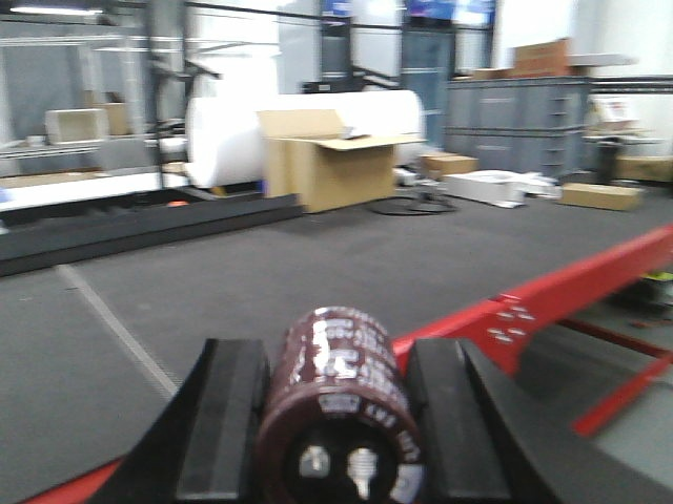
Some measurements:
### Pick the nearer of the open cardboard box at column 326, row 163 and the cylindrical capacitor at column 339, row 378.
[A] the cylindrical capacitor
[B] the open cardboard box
[A]

